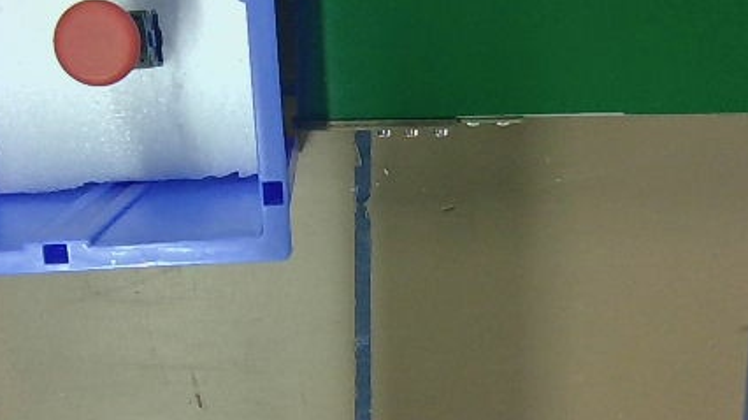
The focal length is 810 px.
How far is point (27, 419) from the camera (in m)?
0.514
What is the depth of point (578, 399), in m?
0.503
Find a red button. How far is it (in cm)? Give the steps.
Position in the image: (97, 44)
Endpoints: (55, 43), (141, 43)
Span in pixels = 141 − 55 = 86 px
True span ≈ 3.8 cm
Depth = focal length × true span ÷ span in pixels = 810 × 3.8 ÷ 86 = 35.8 cm
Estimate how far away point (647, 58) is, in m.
0.396
